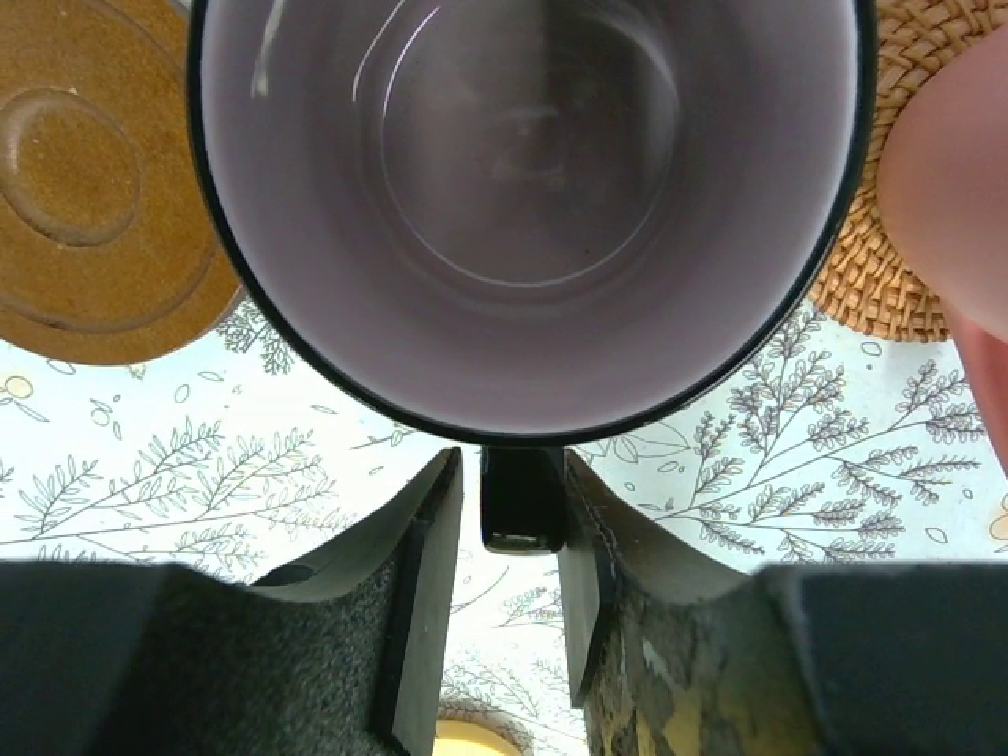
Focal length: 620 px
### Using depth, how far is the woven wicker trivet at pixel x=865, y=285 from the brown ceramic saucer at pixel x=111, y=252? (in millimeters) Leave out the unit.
215

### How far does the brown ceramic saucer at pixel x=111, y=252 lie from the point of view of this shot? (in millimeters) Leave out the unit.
173

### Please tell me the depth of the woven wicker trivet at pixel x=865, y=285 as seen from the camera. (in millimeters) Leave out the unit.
175

